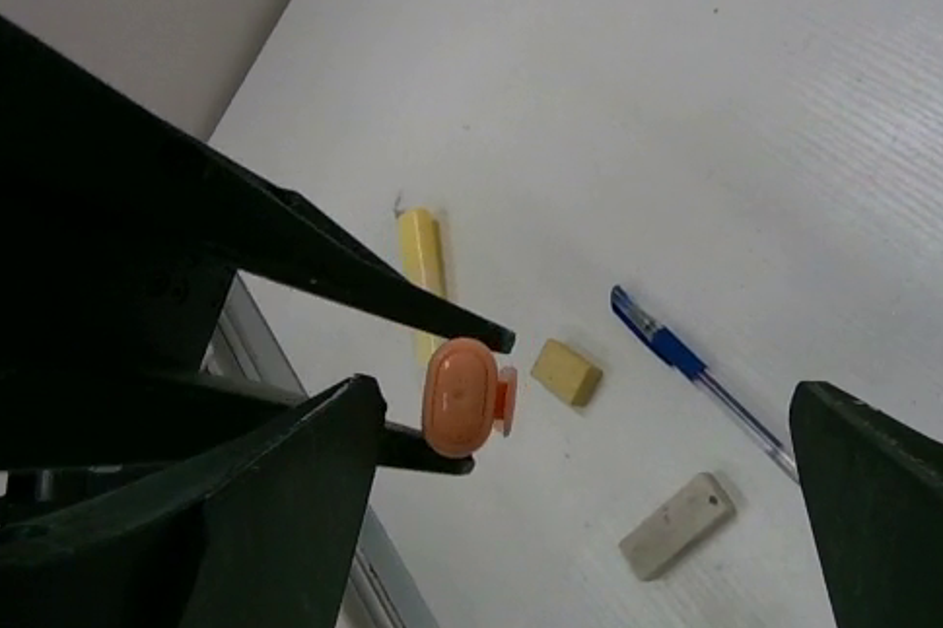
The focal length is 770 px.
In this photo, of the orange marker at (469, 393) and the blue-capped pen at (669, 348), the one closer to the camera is the orange marker.
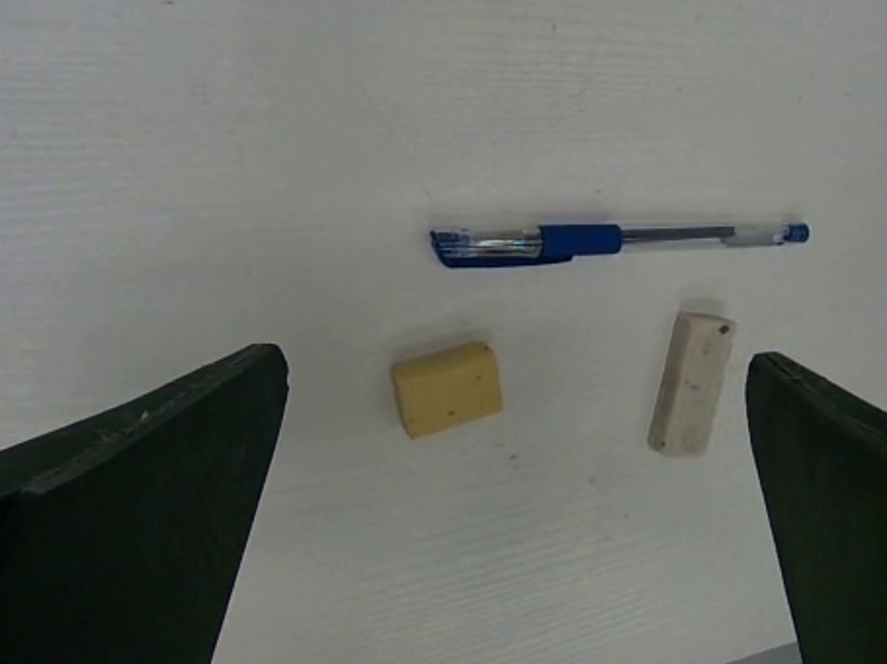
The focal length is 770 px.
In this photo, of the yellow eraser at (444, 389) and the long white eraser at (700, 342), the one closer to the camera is the yellow eraser.
